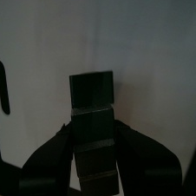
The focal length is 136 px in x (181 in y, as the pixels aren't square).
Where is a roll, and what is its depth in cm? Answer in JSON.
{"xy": [94, 130], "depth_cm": 11.4}
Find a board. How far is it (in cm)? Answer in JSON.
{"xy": [147, 61], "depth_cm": 17.7}
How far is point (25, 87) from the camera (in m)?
0.246
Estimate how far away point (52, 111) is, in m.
0.242
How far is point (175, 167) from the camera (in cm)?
7.1
